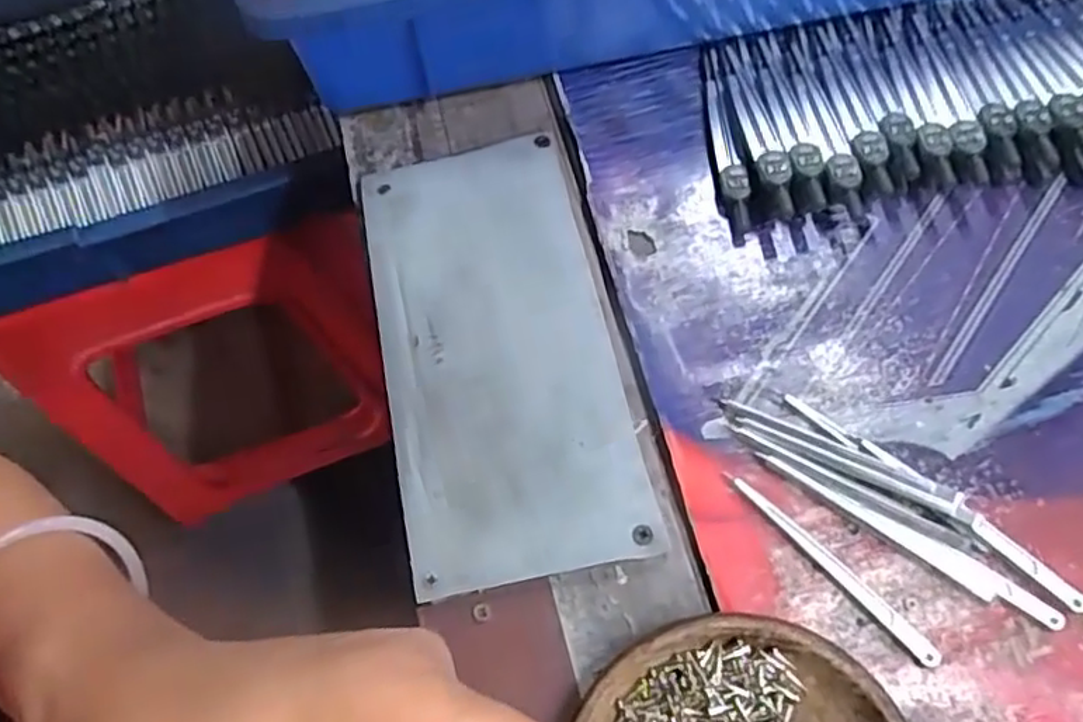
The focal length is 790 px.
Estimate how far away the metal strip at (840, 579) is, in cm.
28.8
